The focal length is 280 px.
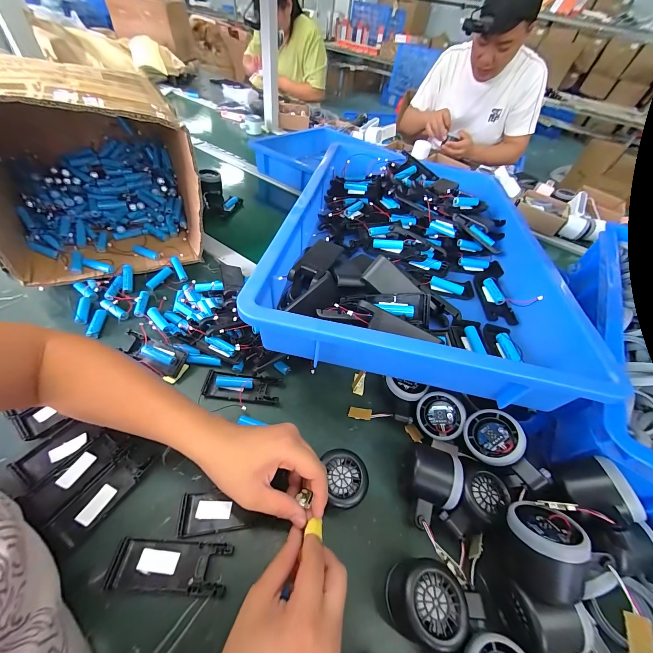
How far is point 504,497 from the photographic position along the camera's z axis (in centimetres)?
29.0

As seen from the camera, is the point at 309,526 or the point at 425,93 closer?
the point at 309,526

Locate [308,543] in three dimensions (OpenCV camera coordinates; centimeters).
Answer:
(-1.5, 17.9, 22.8)

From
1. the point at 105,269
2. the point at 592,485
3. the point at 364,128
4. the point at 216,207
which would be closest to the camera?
the point at 592,485

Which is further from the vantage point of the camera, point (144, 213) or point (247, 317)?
point (144, 213)

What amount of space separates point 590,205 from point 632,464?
929mm

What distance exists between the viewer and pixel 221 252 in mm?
580

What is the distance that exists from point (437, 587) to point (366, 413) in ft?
0.587

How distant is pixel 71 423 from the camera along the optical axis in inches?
13.02

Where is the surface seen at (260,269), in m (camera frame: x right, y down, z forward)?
(-0.072, -0.062, 0.300)

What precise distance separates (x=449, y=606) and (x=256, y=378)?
1.006 feet

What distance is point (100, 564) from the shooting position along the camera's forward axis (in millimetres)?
259

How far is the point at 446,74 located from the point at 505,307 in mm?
1302

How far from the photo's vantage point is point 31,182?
500 millimetres

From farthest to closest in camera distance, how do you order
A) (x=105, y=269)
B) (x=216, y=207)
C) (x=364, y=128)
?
(x=364, y=128) → (x=216, y=207) → (x=105, y=269)

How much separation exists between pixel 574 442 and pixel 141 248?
726 mm

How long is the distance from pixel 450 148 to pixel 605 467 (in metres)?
1.171

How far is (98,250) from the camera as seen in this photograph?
0.509m

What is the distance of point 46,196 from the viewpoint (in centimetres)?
49.9

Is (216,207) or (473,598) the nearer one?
(473,598)

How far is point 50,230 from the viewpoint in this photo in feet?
1.624

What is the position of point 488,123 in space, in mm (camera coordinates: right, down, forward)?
(682, -852, 1163)

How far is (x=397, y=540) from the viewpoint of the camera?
0.992ft
